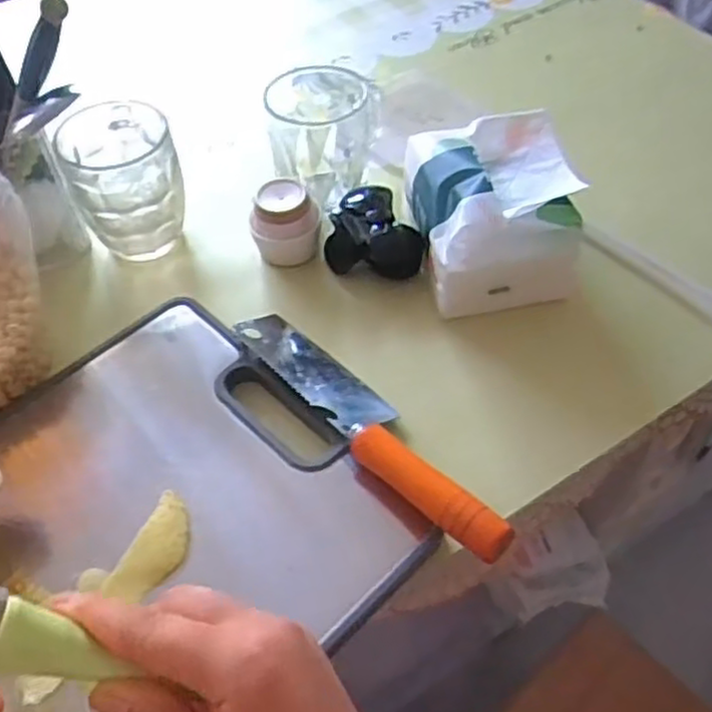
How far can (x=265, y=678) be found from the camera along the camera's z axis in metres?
0.274

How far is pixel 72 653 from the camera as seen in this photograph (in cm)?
28.3

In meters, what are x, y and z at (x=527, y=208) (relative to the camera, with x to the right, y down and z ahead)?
(0.105, -0.090, 0.446)

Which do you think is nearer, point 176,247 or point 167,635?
point 167,635

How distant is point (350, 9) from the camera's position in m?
0.772

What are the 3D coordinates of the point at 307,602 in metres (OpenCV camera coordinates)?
(-0.044, 0.221, 0.655)

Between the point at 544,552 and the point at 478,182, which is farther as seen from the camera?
the point at 544,552

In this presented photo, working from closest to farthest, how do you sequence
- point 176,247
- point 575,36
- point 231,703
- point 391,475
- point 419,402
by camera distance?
point 231,703
point 391,475
point 419,402
point 176,247
point 575,36

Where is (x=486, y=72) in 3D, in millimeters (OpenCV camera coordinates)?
(123, -267, 689)

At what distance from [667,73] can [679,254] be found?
8.26 inches

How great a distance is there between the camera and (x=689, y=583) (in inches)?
40.33

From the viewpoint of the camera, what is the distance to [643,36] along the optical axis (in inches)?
27.65

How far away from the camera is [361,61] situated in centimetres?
70.0

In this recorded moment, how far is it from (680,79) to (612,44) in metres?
0.082

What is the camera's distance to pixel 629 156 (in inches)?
23.91

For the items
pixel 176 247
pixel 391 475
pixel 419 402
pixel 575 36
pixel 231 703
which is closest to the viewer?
pixel 231 703

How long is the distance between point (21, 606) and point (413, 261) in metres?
0.334

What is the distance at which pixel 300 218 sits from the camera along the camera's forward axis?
511 mm

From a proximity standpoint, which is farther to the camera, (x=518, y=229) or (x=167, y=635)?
(x=518, y=229)

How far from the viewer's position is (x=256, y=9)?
0.777 m

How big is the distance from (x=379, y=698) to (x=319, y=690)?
18.57 inches

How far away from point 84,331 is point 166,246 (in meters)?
0.095

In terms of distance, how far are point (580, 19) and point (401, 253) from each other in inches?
15.40
